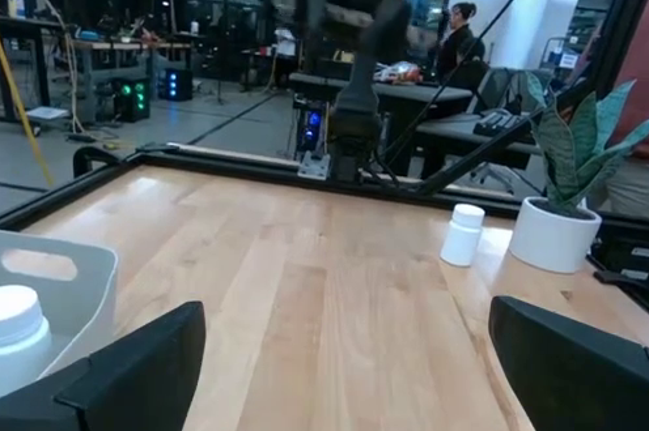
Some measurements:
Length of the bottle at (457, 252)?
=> 7.9 centimeters
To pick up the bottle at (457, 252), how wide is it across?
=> 3.9 centimeters
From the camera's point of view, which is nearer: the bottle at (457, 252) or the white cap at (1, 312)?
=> The white cap
